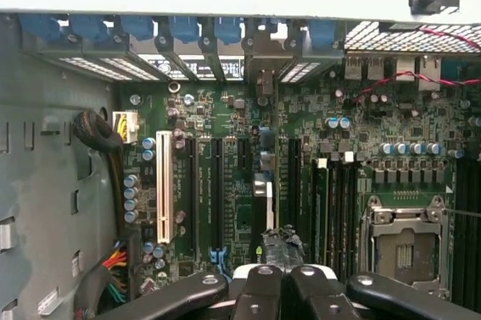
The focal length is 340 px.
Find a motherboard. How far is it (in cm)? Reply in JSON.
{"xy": [229, 162], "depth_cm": 26.8}
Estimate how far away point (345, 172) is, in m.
0.268
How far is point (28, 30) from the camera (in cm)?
14.5
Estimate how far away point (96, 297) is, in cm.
20.3
